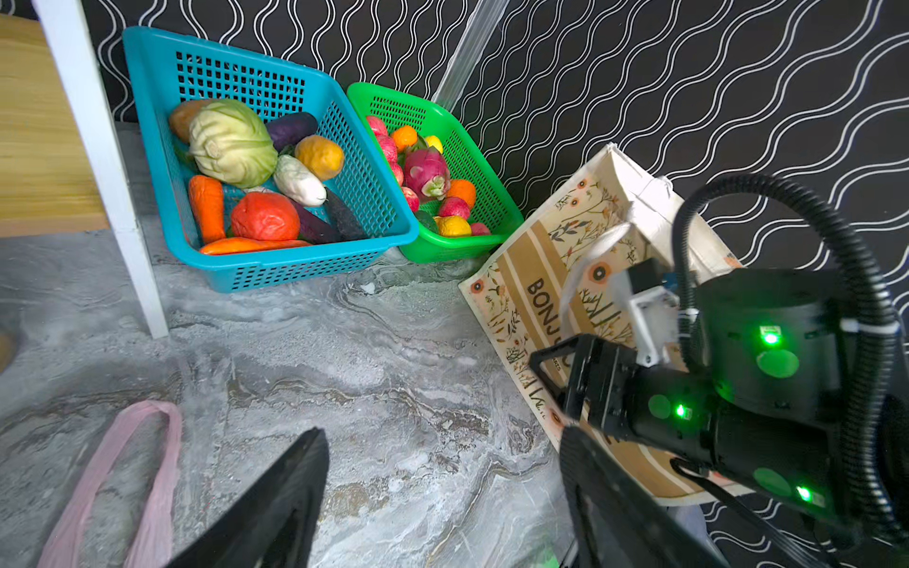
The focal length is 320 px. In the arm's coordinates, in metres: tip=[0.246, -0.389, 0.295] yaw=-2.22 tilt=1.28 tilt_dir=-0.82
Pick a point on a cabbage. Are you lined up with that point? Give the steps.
Cabbage: at (231, 142)
Where the gripper would land if it went straight down: (282, 549)
Gap right in the picture ≈ -0.181 m
Gap up in the picture ≈ 0.325 m
Picture right, in the arm's axes = (cos(yaw), sin(yaw)) = (cos(-2.22), sin(-2.22)) = (-0.605, -0.797)
Picture up, in the arm's axes = (-sin(yaw), cos(yaw)) = (0.797, -0.605)
Move = gap right × picture right + gap up × picture up = -0.181 × (-0.605, -0.797) + 0.325 × (0.797, -0.605) = (0.369, -0.052) m
New position = tip + move = (0.246, -0.389) + (0.369, -0.052) = (0.615, -0.441) m
Length of the move = √(0.369² + (-0.052)²) = 0.373 m
Lined up (within 0.02 m)? 0.373 ≥ 0.02, so no
